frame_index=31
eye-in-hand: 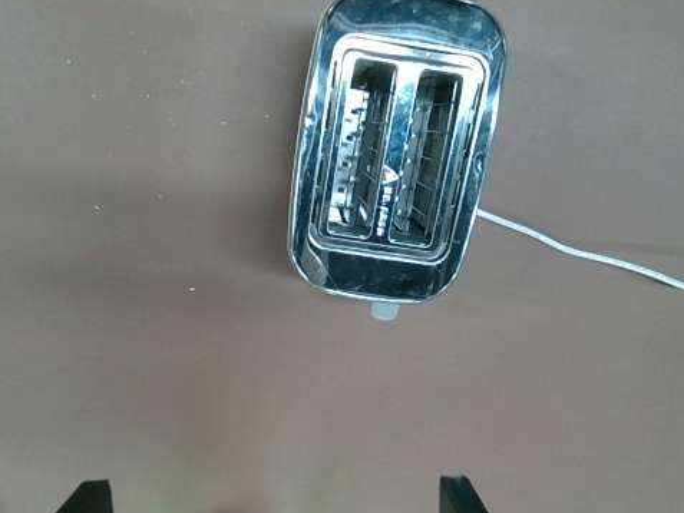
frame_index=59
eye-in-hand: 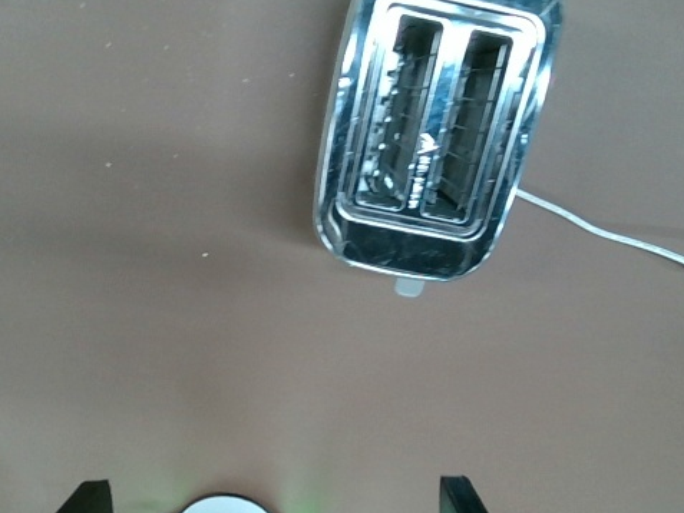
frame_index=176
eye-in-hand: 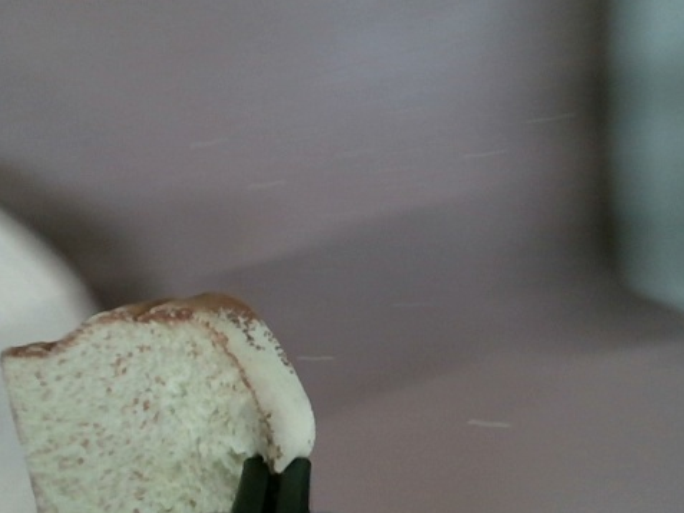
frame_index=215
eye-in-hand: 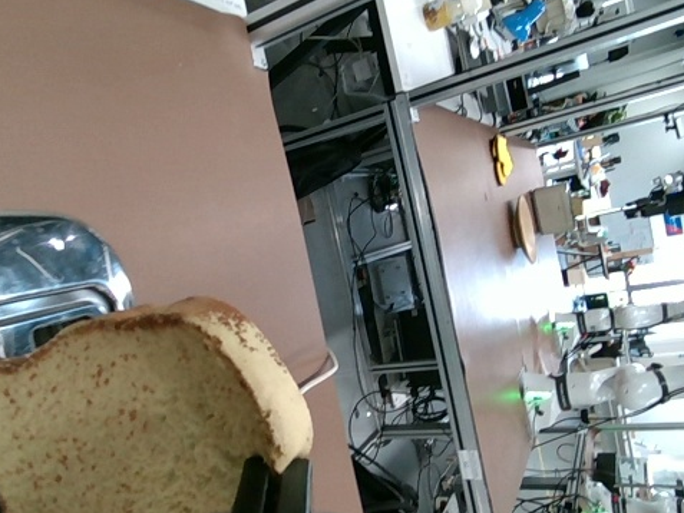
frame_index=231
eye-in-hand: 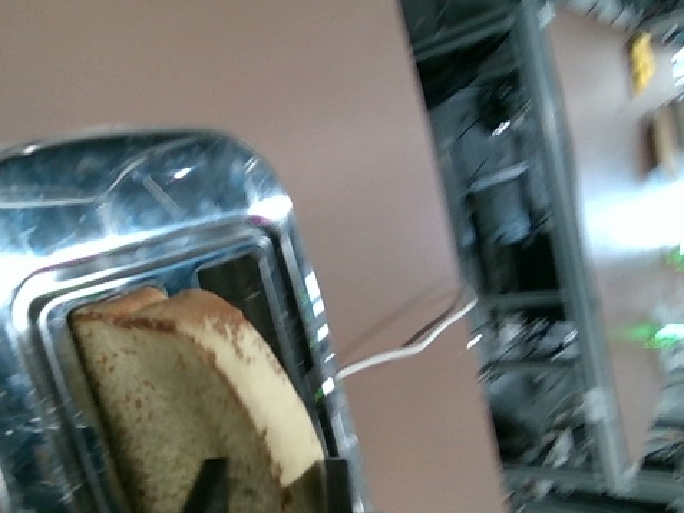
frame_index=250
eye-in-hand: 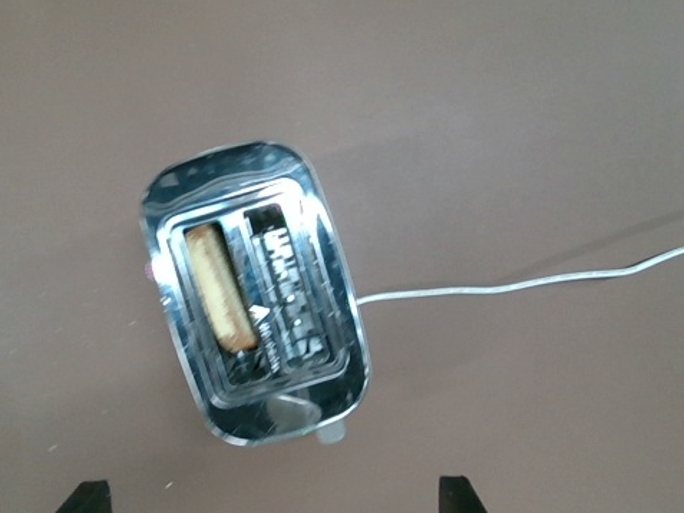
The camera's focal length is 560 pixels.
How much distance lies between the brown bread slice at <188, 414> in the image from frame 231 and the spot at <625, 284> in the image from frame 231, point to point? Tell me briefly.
Around 156.4 centimeters.
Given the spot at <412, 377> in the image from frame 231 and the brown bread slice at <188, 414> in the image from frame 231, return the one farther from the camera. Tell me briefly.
The spot at <412, 377> in the image from frame 231 lies farther out.
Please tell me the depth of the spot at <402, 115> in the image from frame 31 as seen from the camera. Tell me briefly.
About 44.1 centimeters.
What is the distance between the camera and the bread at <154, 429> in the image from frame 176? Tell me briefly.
Close to 16.6 centimeters.
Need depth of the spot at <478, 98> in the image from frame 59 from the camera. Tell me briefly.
Depth: 44.5 centimeters.
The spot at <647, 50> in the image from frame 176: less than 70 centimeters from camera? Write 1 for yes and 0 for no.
1
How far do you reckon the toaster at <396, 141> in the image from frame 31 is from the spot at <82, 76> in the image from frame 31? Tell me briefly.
approx 36.3 centimeters
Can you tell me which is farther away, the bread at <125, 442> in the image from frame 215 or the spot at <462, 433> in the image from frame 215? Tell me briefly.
The spot at <462, 433> in the image from frame 215 is the more distant one.
